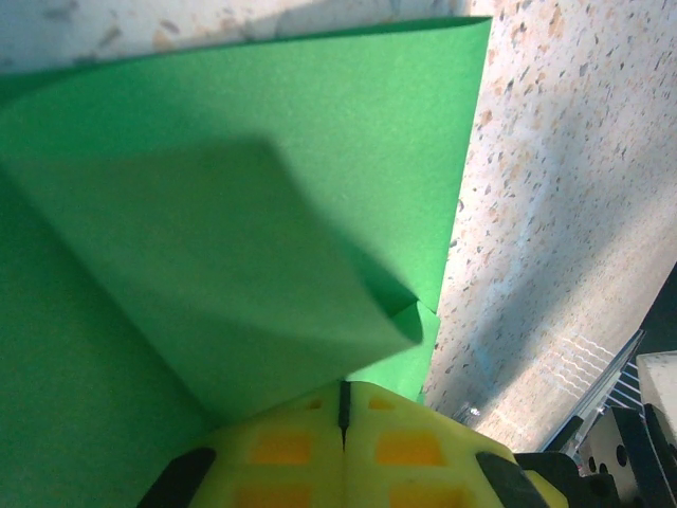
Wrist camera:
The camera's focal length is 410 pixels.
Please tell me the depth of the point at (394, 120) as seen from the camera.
roughly 6.3 centimeters

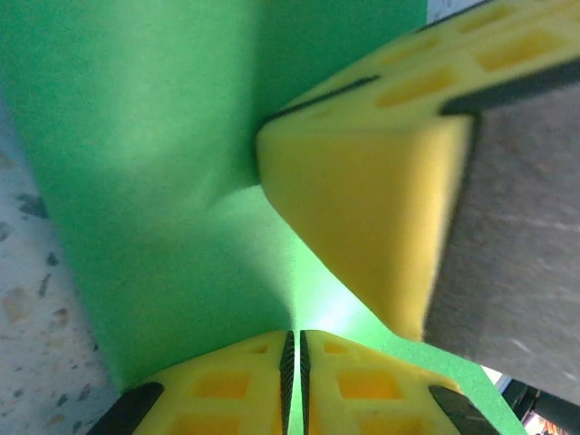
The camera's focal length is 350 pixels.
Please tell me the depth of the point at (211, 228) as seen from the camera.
roughly 6.4 centimeters

